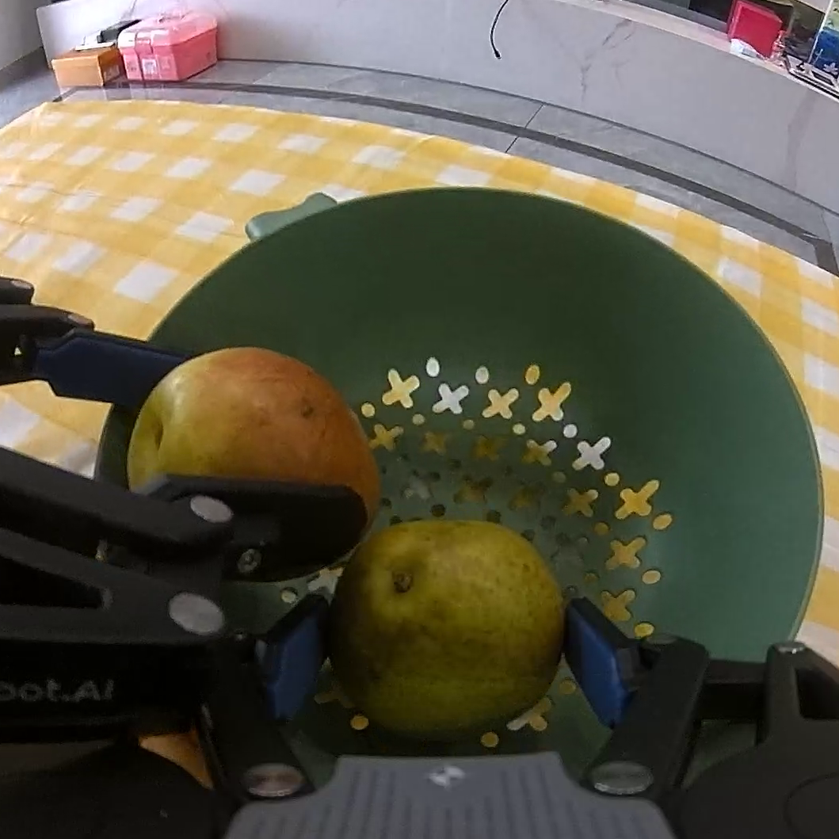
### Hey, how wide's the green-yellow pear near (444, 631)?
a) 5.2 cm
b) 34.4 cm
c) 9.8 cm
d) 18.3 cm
a)

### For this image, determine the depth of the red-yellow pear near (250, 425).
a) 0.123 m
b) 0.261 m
a)

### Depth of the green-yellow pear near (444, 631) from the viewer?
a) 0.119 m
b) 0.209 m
a)

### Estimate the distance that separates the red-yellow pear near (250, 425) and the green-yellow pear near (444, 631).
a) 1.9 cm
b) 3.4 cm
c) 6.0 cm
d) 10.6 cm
c)

